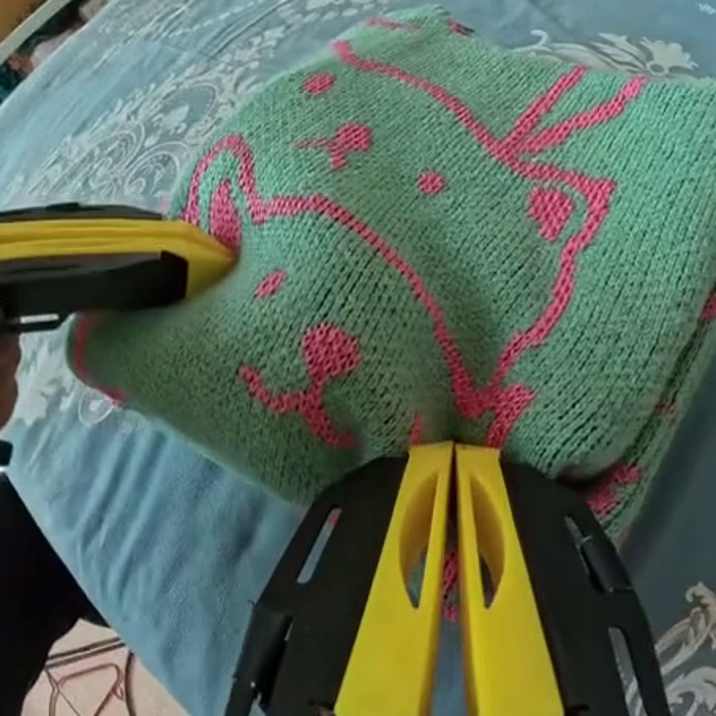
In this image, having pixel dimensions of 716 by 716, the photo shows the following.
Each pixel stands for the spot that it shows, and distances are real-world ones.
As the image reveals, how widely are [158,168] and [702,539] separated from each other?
1.984 feet

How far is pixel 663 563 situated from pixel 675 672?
0.248ft

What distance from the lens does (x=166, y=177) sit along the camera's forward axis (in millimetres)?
452

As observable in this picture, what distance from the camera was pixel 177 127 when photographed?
0.488 metres

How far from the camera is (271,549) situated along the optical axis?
277 mm

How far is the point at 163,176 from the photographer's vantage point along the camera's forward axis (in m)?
0.454

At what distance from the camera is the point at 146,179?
1.518ft

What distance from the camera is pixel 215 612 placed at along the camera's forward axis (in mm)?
267

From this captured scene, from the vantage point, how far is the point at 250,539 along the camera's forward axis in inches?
11.12

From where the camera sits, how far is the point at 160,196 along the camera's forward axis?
0.442 m

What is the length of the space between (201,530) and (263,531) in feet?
0.162

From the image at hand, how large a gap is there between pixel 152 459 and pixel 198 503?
0.189 ft

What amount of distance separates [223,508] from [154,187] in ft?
1.149

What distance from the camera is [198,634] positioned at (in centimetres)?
26.2

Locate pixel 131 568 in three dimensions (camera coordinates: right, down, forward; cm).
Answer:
(-18.0, 14.6, 29.3)

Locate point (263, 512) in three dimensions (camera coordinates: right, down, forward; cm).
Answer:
(-6.7, 10.1, 28.8)

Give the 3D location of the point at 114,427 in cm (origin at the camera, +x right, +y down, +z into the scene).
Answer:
(-20.7, 4.8, 34.8)
